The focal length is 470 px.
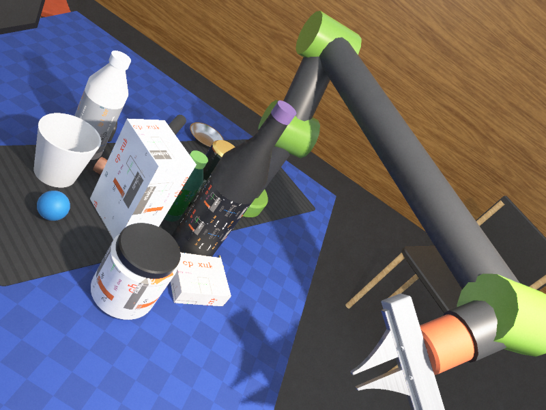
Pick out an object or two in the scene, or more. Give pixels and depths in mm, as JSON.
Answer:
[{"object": "box", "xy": [141, 175], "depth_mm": 641}, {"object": "bowl", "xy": [205, 134], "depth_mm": 1055}, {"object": "jar", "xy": [135, 270], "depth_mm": 564}, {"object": "bottle", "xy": [105, 98], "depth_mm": 722}]

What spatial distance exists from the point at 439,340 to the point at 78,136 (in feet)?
1.958

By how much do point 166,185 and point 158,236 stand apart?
0.275ft

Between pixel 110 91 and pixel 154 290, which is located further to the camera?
pixel 110 91

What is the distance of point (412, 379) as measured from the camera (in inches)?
19.86

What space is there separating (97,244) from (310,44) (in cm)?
47.1

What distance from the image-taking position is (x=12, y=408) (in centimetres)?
48.2

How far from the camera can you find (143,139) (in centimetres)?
63.7

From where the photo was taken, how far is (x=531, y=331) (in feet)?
1.664

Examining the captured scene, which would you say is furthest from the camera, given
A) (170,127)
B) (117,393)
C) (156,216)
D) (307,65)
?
(170,127)

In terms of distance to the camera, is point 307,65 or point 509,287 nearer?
point 509,287

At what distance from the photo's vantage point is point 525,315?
1.643 feet

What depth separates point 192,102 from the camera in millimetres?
1138

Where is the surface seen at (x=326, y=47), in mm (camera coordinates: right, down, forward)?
(91, -266, 788)

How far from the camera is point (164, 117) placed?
1.024m

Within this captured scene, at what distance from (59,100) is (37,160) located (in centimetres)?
22.7

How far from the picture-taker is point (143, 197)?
649mm

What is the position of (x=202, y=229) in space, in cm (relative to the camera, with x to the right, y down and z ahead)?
(-10.8, 3.7, 71.2)
